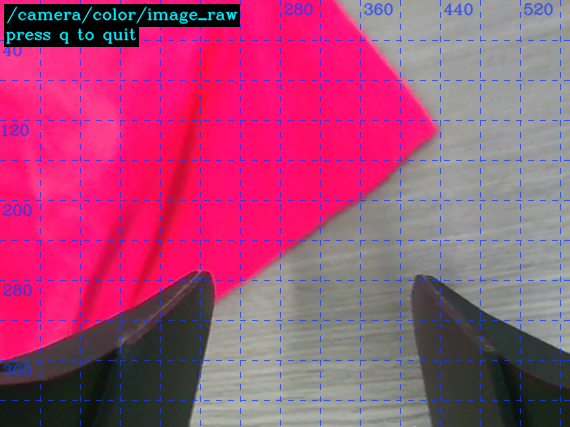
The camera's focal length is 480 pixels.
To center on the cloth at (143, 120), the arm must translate left.
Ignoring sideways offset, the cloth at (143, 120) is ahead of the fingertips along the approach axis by 4.7 inches.
